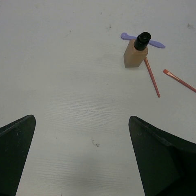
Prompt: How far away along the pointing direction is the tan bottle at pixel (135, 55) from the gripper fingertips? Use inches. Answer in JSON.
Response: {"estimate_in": 6.9}

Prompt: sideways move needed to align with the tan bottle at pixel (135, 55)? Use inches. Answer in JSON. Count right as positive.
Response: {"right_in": 3.7}

